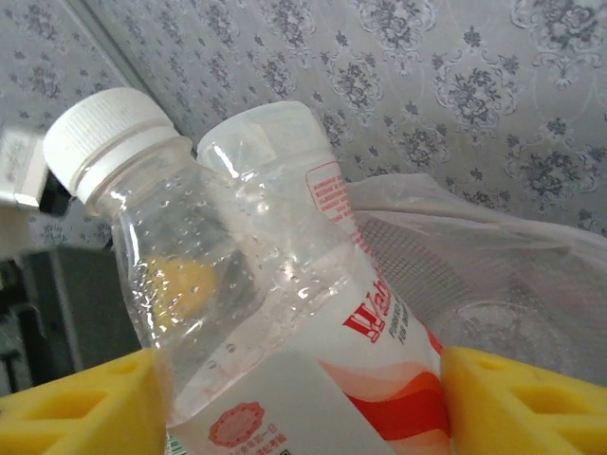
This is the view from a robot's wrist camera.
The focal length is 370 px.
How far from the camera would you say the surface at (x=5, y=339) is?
14.7cm
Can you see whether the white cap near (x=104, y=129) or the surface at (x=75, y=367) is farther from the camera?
the surface at (x=75, y=367)
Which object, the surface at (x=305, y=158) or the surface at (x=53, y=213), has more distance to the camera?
the surface at (x=53, y=213)
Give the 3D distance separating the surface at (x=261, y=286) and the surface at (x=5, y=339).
13.1cm
